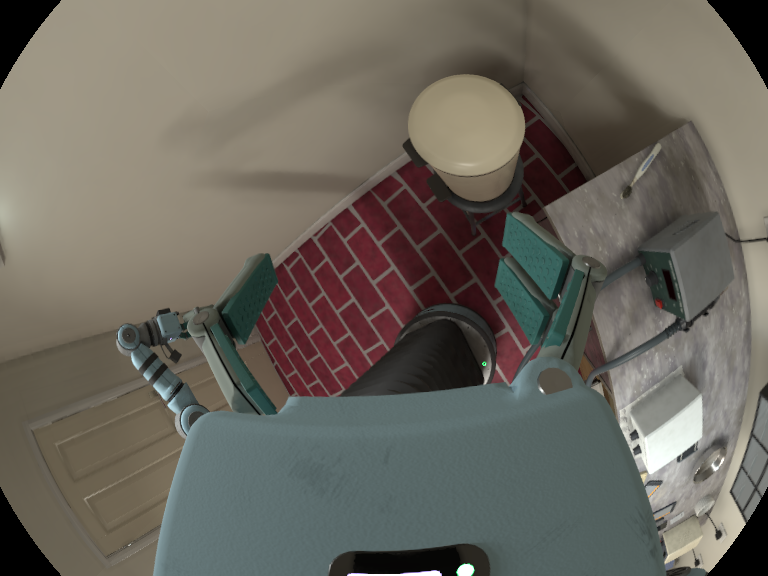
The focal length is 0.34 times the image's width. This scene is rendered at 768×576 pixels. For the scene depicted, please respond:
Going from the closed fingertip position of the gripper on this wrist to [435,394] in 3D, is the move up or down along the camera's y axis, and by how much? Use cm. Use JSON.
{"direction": "down", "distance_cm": 3.5}

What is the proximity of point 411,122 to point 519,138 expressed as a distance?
22.7 centimetres

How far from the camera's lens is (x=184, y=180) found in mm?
608

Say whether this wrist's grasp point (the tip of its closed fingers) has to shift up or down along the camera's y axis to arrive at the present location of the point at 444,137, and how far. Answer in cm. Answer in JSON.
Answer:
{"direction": "up", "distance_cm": 27.8}

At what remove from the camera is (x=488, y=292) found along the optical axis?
124.6 cm

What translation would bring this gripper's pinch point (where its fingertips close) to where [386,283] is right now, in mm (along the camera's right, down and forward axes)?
(12, -10, 1339)

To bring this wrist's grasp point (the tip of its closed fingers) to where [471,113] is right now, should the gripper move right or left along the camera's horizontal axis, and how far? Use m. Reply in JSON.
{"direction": "right", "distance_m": 0.167}

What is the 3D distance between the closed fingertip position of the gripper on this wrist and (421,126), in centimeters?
46.4

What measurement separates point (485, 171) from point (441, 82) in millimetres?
226

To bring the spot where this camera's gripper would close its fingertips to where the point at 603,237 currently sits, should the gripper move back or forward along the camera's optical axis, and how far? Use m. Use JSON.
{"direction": "forward", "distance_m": 0.229}

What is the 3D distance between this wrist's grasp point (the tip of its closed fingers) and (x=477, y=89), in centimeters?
50.1

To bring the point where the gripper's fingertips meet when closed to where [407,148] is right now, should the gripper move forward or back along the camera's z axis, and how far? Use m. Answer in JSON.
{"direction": "forward", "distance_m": 0.372}

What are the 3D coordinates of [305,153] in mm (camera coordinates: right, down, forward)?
(-295, -505, 859)

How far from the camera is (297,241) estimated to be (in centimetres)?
158.8

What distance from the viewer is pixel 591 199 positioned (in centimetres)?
35.7

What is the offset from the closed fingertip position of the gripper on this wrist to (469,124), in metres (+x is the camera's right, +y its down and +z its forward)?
(0.162, -0.297, 0.282)

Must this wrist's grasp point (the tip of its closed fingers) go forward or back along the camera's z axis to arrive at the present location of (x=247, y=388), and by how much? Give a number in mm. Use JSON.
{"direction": "back", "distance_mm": 70}

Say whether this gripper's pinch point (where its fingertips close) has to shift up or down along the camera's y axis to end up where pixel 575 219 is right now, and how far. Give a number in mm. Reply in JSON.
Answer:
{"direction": "up", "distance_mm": 111}

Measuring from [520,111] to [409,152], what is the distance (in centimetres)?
25.5

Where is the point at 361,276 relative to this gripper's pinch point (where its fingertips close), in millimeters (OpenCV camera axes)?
(-134, -52, 1398)
